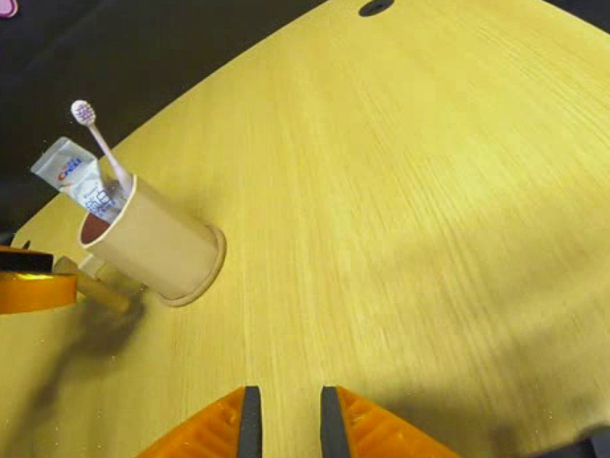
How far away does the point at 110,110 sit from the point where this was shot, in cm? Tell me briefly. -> From where the picture was taken, the point at 110,110 is about 68.1 cm away.
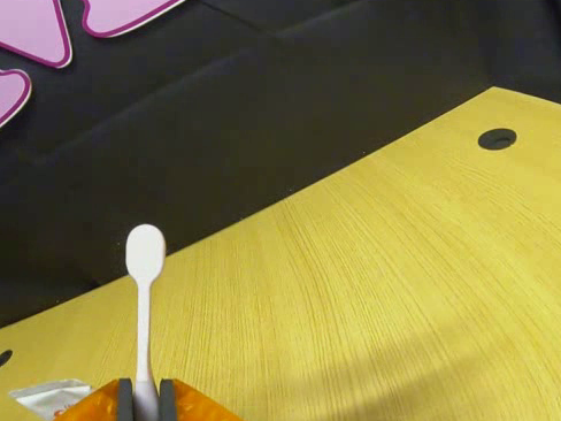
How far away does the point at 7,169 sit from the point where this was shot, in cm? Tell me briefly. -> From where the picture was taken, the point at 7,169 is about 39.2 cm away.
